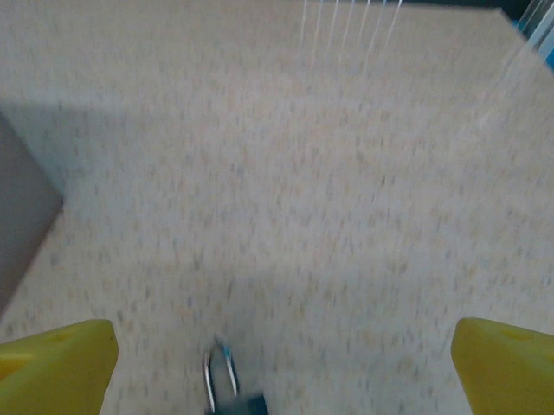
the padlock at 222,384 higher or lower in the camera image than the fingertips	lower
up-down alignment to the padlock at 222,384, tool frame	down by 0.06 m
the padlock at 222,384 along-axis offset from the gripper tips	0.03 m
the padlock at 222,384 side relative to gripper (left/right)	left
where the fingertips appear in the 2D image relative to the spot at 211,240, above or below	below
